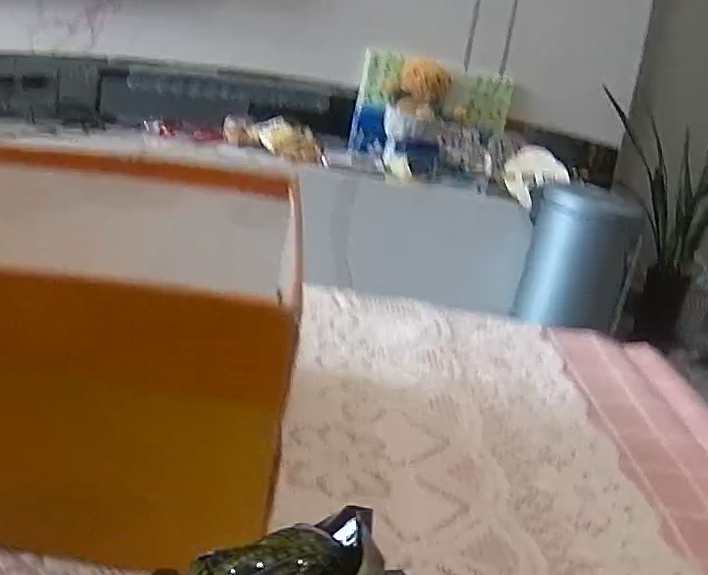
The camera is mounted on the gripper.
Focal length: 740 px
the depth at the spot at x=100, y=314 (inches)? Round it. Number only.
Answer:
9
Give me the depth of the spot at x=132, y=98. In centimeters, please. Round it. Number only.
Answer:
188
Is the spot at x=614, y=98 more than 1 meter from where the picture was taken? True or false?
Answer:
True.
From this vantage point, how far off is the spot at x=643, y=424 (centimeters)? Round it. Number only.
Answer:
49
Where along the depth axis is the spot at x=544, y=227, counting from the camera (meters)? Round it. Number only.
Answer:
1.66
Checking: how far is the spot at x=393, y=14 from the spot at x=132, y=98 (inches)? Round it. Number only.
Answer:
28
